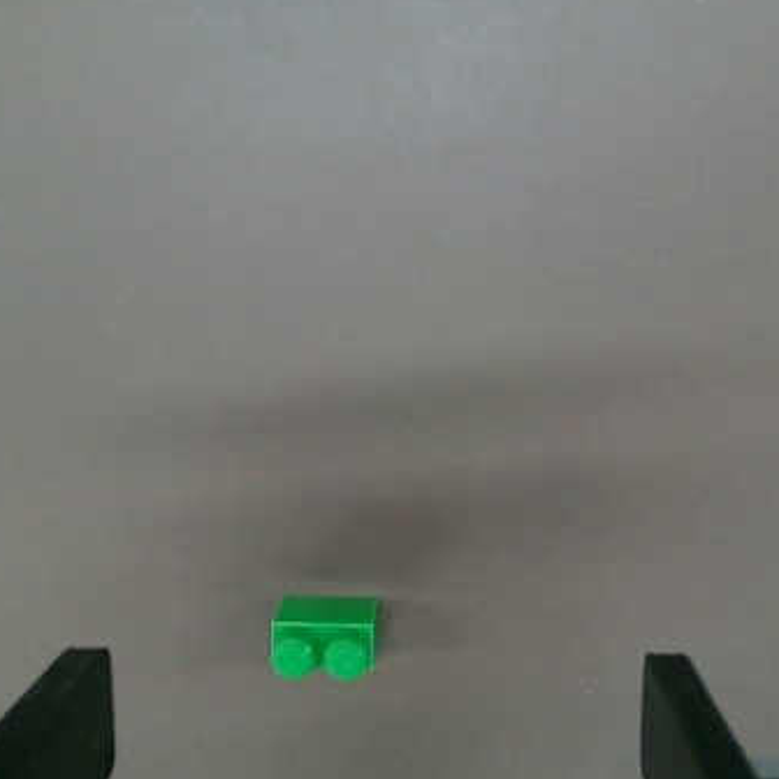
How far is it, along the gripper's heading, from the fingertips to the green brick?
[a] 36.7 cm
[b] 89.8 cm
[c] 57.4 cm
a
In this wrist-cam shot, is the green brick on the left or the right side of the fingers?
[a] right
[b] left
b
